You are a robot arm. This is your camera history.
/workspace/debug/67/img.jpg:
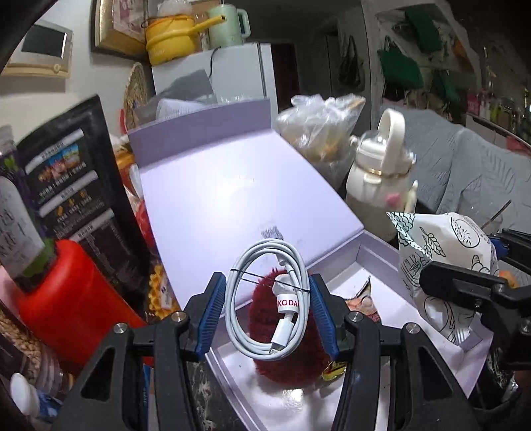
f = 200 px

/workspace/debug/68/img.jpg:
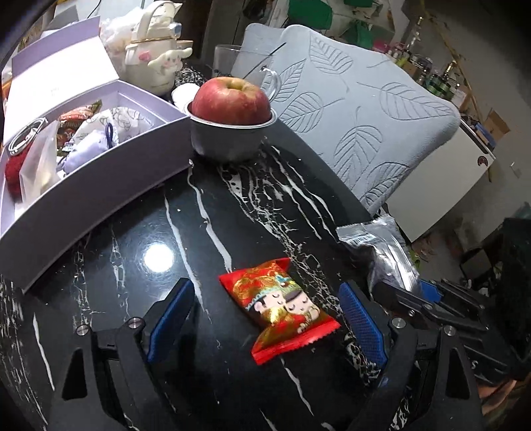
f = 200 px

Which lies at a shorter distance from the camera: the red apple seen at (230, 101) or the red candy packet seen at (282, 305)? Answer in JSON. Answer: {"value": "red candy packet"}
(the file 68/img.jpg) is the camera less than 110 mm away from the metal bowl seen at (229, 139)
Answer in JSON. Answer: {"value": false}
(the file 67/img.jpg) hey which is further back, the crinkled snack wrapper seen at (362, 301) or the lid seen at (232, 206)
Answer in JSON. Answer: {"value": "lid"}
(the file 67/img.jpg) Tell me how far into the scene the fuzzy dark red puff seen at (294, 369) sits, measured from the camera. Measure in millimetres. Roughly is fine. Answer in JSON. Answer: {"value_mm": 126}
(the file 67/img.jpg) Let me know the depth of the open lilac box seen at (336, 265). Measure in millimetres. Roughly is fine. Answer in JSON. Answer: {"value_mm": 227}
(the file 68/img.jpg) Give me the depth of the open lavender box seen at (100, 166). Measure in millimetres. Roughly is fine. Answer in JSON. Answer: {"value_mm": 105}
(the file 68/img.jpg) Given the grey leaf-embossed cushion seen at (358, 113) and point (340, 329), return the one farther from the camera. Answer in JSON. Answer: {"value": "grey leaf-embossed cushion seen at (358, 113)"}
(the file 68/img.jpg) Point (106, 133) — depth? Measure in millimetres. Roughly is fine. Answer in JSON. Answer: {"value_mm": 121}
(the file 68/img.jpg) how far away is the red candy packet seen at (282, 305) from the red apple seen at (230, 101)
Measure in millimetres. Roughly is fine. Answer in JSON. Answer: {"value_mm": 159}
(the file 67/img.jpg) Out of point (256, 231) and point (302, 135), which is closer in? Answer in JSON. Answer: {"value": "point (256, 231)"}
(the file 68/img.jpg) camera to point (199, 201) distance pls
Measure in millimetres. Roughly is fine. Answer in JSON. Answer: {"value_mm": 173}
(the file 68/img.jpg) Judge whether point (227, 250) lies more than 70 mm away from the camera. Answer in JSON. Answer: {"value": true}
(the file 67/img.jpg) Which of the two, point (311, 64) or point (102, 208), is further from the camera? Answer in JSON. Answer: {"value": "point (311, 64)"}
